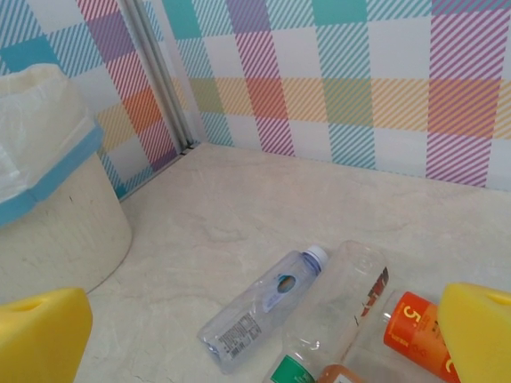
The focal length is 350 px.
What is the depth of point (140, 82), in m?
0.828
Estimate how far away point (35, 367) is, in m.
0.072
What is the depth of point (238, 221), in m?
0.597
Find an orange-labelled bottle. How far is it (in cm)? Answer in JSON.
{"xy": [415, 331], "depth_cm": 31.6}
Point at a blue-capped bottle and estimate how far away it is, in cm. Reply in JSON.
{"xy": [262, 308], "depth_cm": 38.4}
